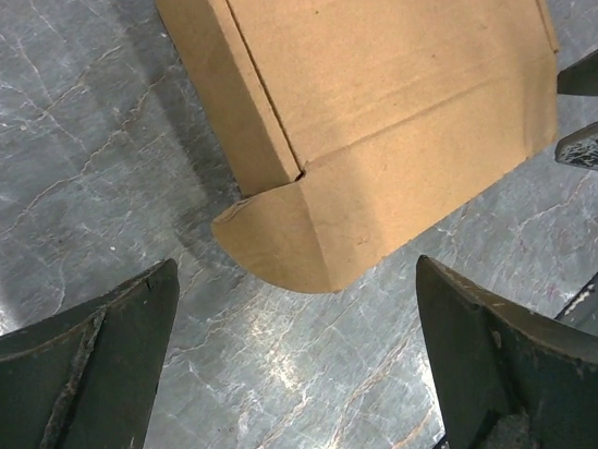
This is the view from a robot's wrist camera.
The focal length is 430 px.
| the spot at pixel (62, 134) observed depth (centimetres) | 16.1 |
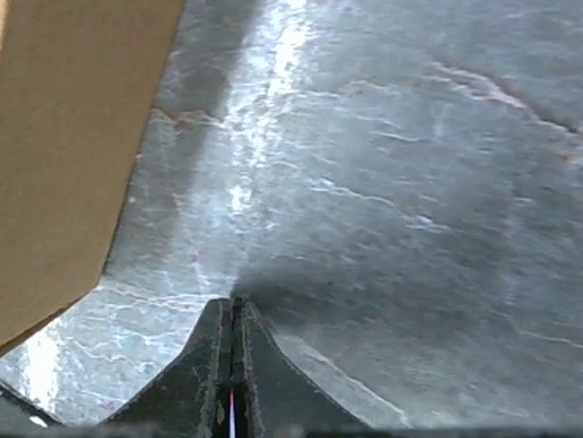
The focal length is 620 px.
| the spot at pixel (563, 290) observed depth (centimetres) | 12.3 |
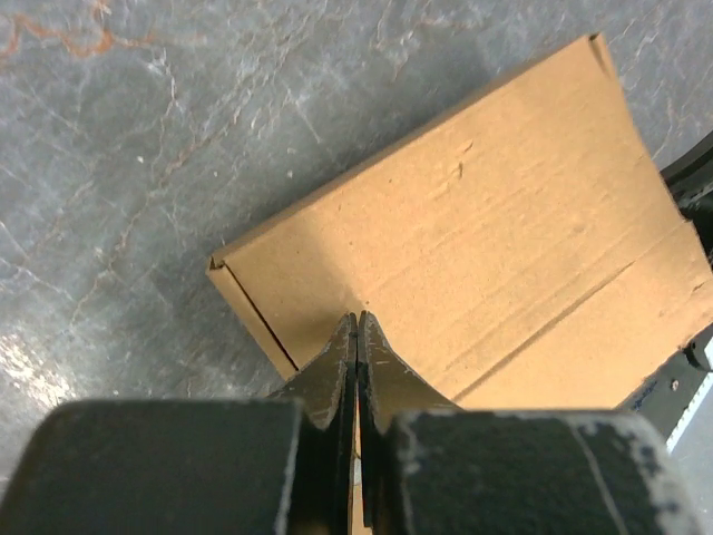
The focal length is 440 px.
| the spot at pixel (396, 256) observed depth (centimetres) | 16.6 |
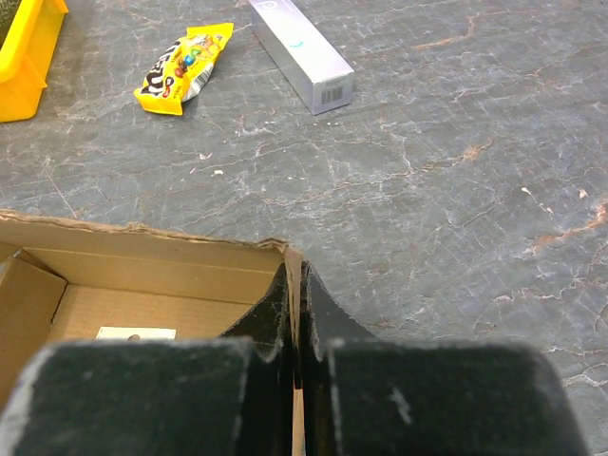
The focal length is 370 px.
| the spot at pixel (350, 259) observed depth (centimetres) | 28.2 |
